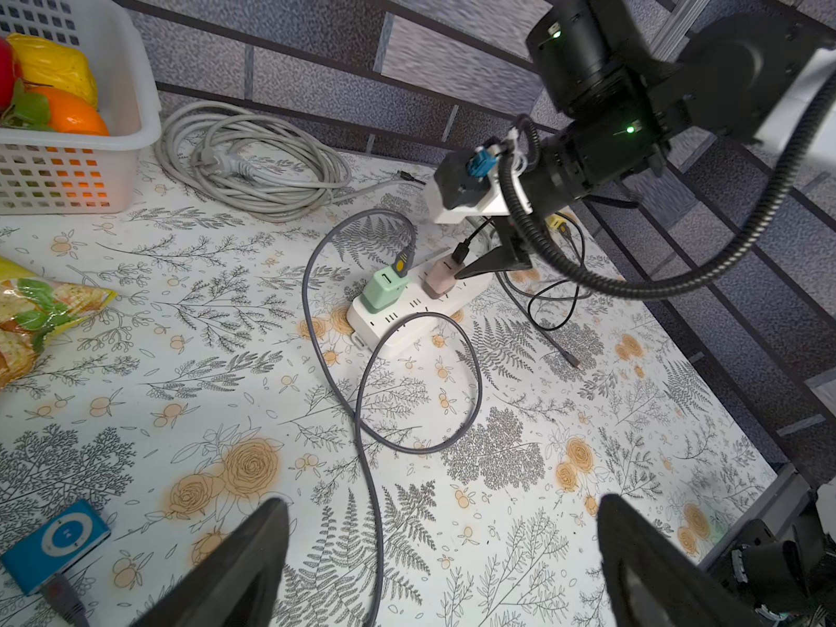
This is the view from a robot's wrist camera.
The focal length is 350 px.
(1) Is the white power strip near x=372, y=325 inside 20 in of the manipulator's finger tips? Return a boolean.
Solution: True
(2) Is the blue music player near x=76, y=530 sitting left or right of the fingertips?
Solution: left
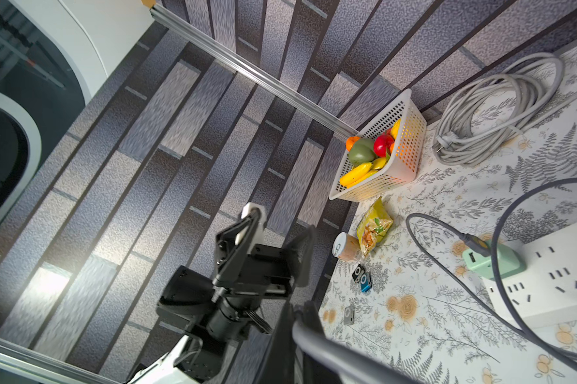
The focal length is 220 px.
(3) Is the green adapter near x=476, y=257 inside 22 in of the manipulator's finger tips? Return a boolean.
Solution: True
